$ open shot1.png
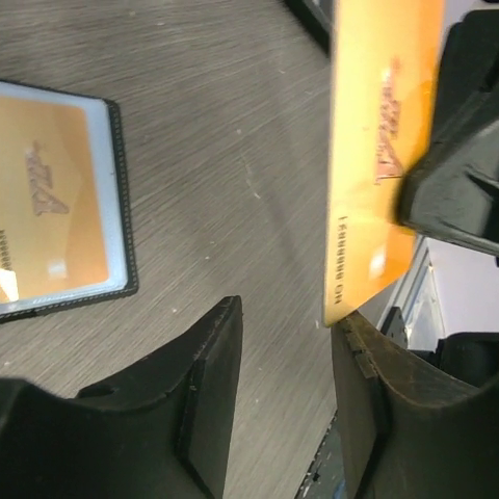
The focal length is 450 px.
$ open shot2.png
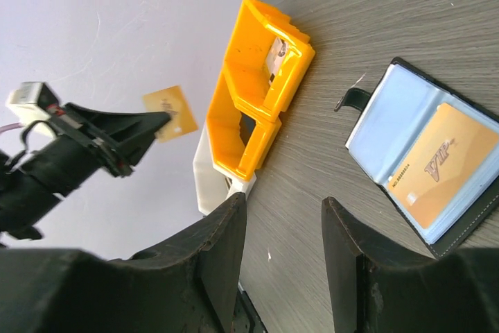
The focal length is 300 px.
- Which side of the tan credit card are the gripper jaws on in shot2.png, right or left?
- left
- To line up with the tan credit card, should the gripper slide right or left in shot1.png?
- left
